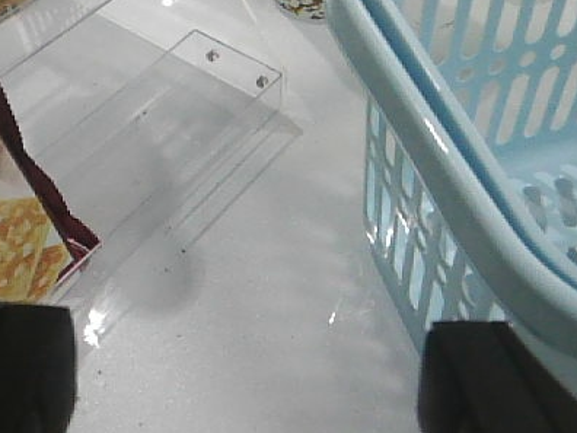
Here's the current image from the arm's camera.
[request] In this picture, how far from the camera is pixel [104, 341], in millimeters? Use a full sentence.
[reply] The camera is separated from pixel [104, 341] by 391 millimeters.
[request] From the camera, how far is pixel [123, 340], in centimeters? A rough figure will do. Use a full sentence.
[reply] The distance between the lens and pixel [123, 340] is 39 centimeters.
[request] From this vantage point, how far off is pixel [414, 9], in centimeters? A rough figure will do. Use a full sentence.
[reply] Seen from the camera, pixel [414, 9] lies at a depth of 36 centimeters.
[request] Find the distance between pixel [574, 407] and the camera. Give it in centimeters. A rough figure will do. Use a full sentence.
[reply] Seen from the camera, pixel [574, 407] lies at a depth of 9 centimeters.
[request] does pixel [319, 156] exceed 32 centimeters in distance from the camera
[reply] Yes.
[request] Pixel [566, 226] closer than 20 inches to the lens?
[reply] Yes.
